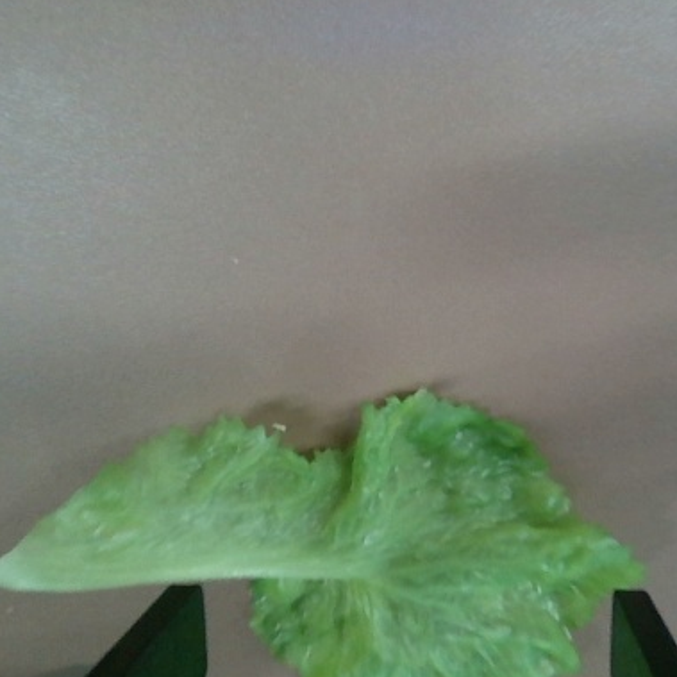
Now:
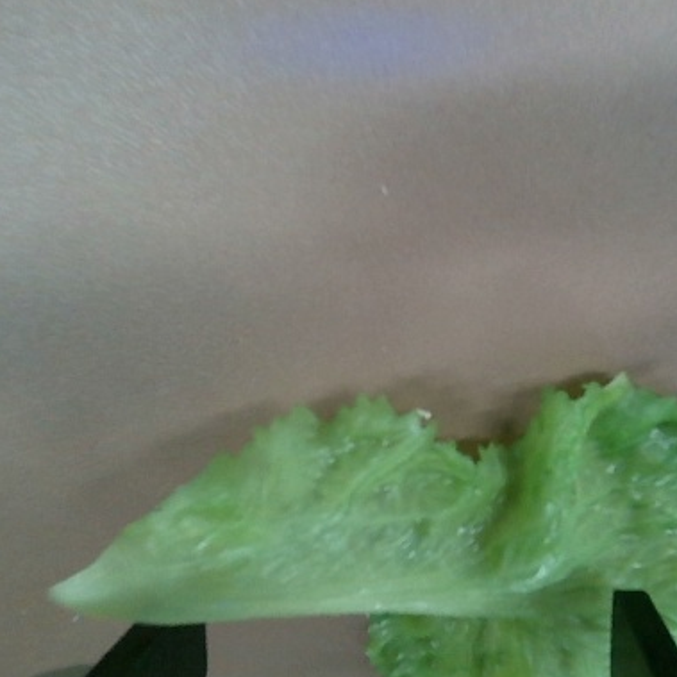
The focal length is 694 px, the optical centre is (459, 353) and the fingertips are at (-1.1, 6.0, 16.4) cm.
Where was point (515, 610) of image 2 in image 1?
[348, 572]
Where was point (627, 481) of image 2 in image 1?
[441, 472]
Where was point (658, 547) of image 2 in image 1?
[469, 522]
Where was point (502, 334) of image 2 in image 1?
[335, 365]
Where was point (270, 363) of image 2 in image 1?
[156, 395]
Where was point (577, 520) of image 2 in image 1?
[398, 503]
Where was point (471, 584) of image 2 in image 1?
[312, 554]
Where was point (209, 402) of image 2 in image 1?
[113, 425]
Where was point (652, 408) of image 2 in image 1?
[453, 414]
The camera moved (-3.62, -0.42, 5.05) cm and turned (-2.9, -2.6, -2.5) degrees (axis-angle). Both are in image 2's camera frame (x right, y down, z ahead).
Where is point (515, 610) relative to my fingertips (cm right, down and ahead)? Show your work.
In image 1: (348, 572)
Lens distortion: small
Corrected for the turn = (348, 572) rotated by (2.9, 2.6, 2.5) degrees = (373, 528)
Parallax in x = 373 − 515 = -142 px
Pixels from centre = 373 − 459 = -86 px
Depth = (focal length × move right − pixels from centre × move ahead) ÷ parallax = (694 × (-3.62) − (-86) × 5.05) ÷ (-142) = (-2512.28 − (-434.3)) ÷ (-142) = -2077.98 ÷ (-142) = 14.6 cm
Right of the camera = (x − centre x) × depth ÷ focal length = (515 − 459) × 14.6 ÷ 694 = 1.2 cm
Down from the camera = (y − centre y) × depth ÷ focal length = (610 − 353) × 14.6 ÷ 694 = 5.4 cm
From the fingertips = (right, down, depth) − fingertips = (1.2, 5.4, 14.6) − (-1.1, 6.0, 16.4) = (2.3, -0.6, -1.8) cm
Is that point where the fingertips would close? maybe
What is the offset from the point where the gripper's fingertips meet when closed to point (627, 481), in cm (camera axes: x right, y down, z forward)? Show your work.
In image 1: (441, 472)
Lens distortion: small
Corrected for the turn = (441, 472) rotated by (2.9, 2.6, 2.5) degrees = (468, 436)
Parallax in x = 468 − 627 = -159 px
Pixels from centre = 468 − 459 = 9 px
Depth = (focal length × move right − pixels from centre × move ahead) ÷ parallax = (694 × (-3.62) − 9 × 5.05) ÷ (-159) = (-2512.28 − 45.45) ÷ (-159) = -2557.73 ÷ (-159) = 16.1 cm
Right of the camera = (x − centre x) × depth ÷ focal length = (627 − 459) × 16.1 ÷ 694 = 3.9 cm
Down from the camera = (y − centre y) × depth ÷ focal length = (481 − 353) × 16.1 ÷ 694 = 3.0 cm
From the fingertips = (right, down, depth) − fingertips = (3.9, 3.0, 16.1) − (-1.1, 6.0, 16.4) = (5.0, -3.0, -0.3) cm
Is that point where the fingertips would close? no
